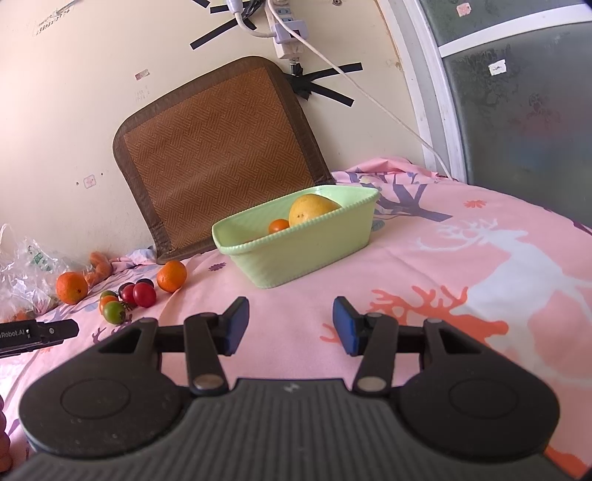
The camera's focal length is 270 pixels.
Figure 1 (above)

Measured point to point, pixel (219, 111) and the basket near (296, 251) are 14.8 in apart.
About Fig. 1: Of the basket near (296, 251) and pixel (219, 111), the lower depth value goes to the basket near (296, 251).
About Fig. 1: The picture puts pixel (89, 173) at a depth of 19.4 in.
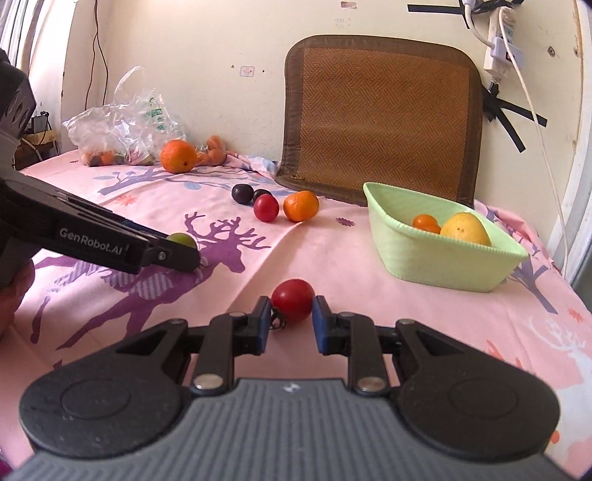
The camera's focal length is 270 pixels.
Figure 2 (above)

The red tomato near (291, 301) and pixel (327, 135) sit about 17.2 in from each other.
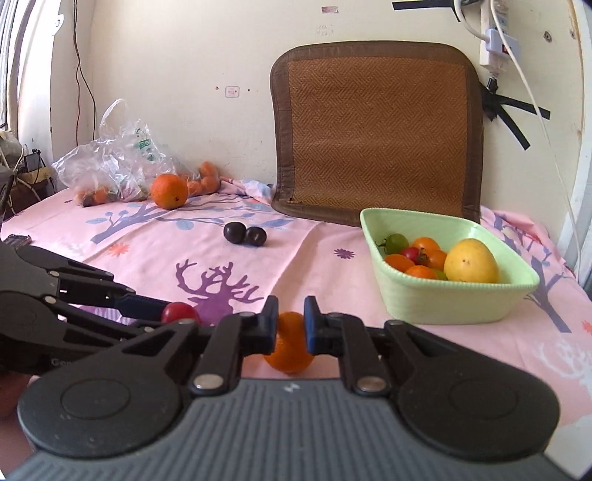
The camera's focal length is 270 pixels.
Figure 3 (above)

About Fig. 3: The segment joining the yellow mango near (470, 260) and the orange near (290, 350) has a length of 7.0 in.
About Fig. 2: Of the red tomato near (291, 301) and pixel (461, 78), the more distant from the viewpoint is pixel (461, 78).
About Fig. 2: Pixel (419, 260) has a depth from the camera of 8.4 in.
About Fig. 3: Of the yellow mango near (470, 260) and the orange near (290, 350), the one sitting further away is the yellow mango.
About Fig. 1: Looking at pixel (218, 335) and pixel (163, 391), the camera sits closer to pixel (163, 391).
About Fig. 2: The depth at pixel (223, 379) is 2.3 in.
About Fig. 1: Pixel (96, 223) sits 20.7 in from the camera.
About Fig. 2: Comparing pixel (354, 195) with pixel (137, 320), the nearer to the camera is pixel (137, 320).
